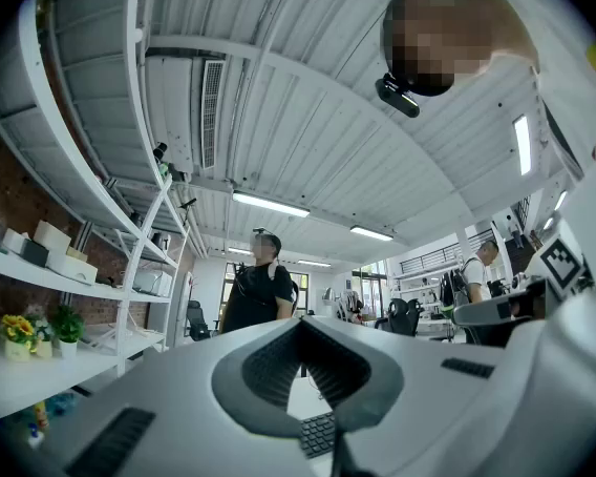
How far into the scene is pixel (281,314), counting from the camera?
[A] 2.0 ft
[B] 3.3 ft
[B]
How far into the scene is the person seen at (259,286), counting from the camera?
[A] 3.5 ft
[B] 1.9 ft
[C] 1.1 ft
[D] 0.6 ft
[A]
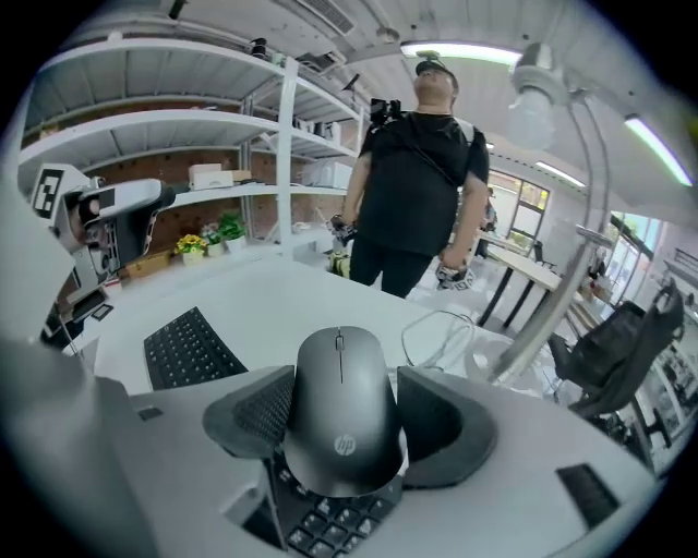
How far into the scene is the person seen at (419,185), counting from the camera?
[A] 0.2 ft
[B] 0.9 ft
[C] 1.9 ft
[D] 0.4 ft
[C]
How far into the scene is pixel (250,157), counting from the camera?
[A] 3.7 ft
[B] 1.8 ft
[A]
